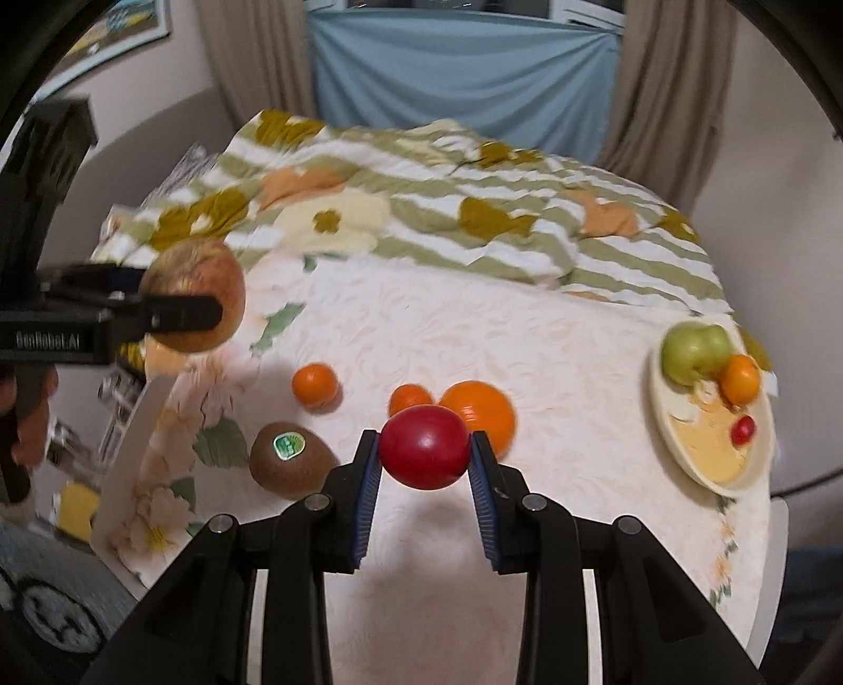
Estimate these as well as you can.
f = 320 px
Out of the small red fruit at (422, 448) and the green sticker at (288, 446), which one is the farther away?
The green sticker.
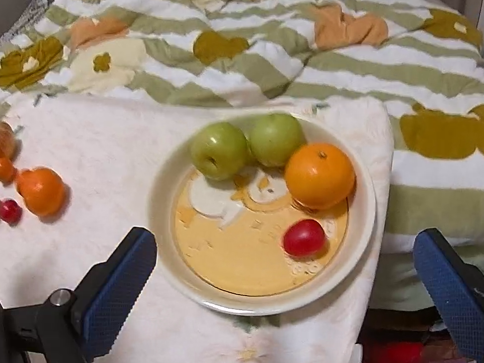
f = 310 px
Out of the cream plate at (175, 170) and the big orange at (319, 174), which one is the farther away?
The cream plate.
